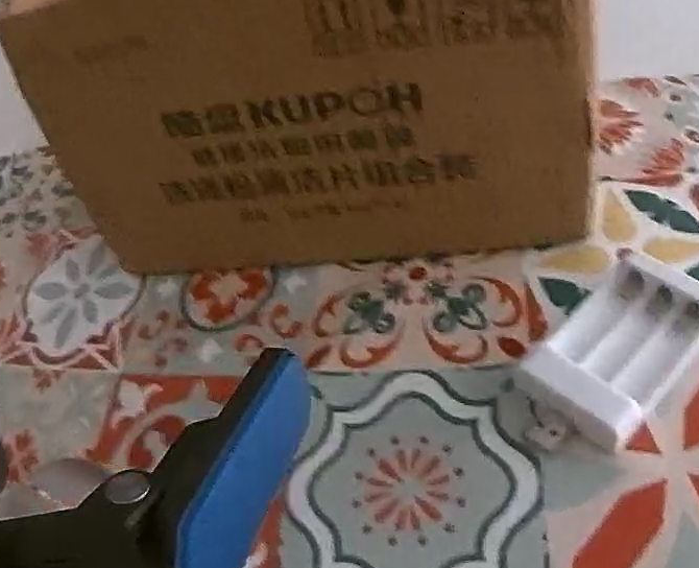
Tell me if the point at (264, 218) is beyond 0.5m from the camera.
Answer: no
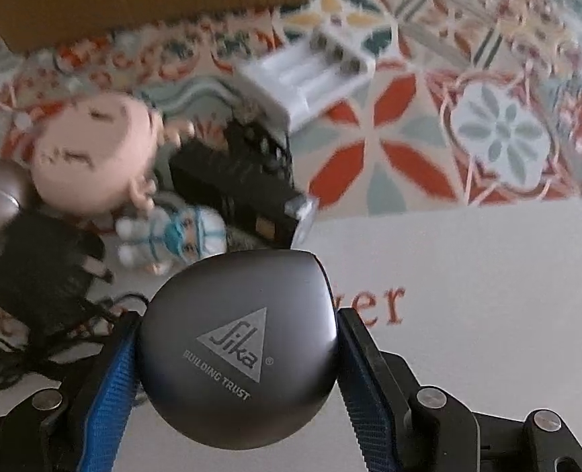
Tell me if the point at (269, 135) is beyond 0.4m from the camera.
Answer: no
